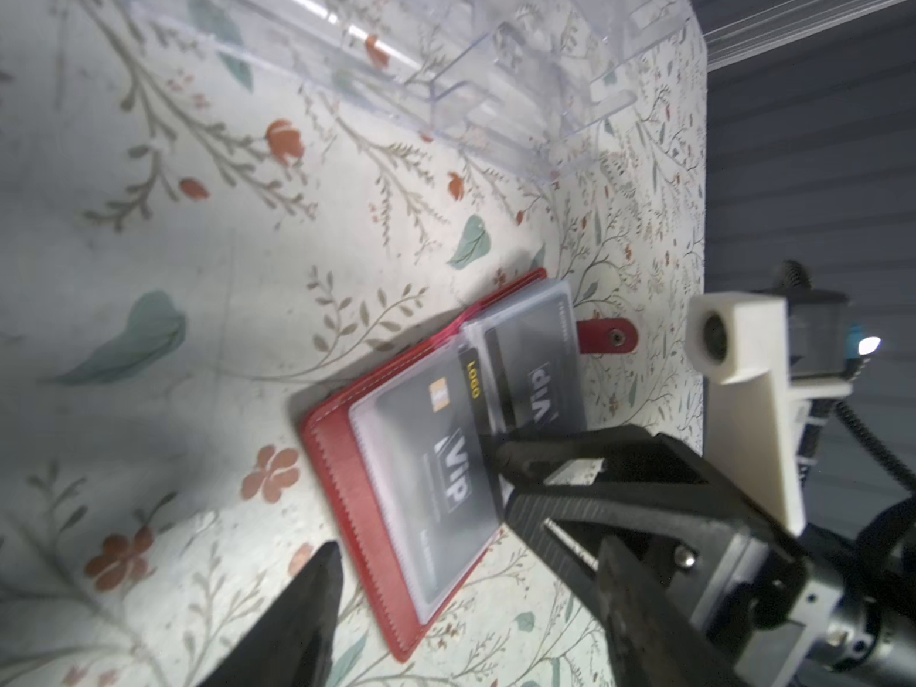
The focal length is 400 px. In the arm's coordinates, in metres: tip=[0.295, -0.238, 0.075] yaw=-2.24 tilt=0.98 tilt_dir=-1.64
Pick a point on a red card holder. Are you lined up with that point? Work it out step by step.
Red card holder: at (324, 431)
Where the gripper would land if lowered straight down: (344, 504)
Gap right in the picture ~ -0.007 m
Gap up in the picture ~ 0.023 m
Picture right, in the arm's axes = (cos(yaw), sin(yaw)) = (cos(-2.24), sin(-2.24)) = (-0.620, -0.784)
Picture up, in the arm's axes = (-sin(yaw), cos(yaw)) = (0.784, -0.620)
Move = gap right * picture right + gap up * picture up = -0.007 * (-0.620, -0.784) + 0.023 * (0.784, -0.620) = (0.022, -0.009) m
Goal = tip + move = (0.295, -0.238) + (0.022, -0.009) = (0.317, -0.247) m
Distance to move = sqrt(0.022**2 + (-0.009)**2) = 0.024 m
Lined up (within 0.02 m)? 0.024 >= 0.02, so no
